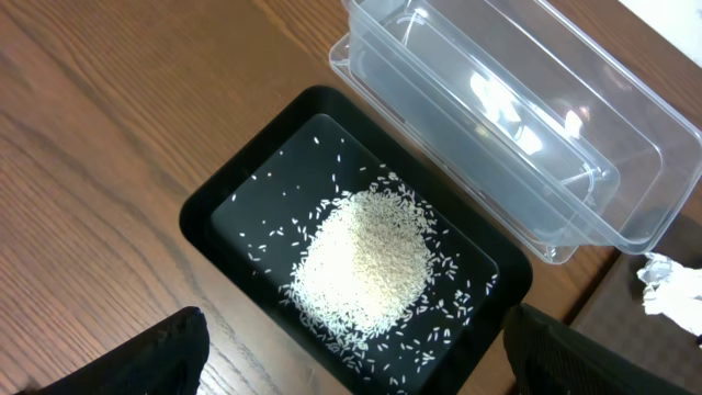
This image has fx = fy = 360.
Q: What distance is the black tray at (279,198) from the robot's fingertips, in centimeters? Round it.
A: About 26 centimetres from the black tray.
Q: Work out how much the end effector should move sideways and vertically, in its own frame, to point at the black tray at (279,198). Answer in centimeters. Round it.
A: Move the gripper 7 centimetres left and 8 centimetres down.
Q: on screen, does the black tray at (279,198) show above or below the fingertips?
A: In the image, the black tray at (279,198) is above the fingertips.
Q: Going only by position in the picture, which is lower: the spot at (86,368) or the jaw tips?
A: In the picture, the spot at (86,368) appears lower than the jaw tips.
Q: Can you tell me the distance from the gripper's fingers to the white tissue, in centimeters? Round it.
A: Looks like 40 centimetres.
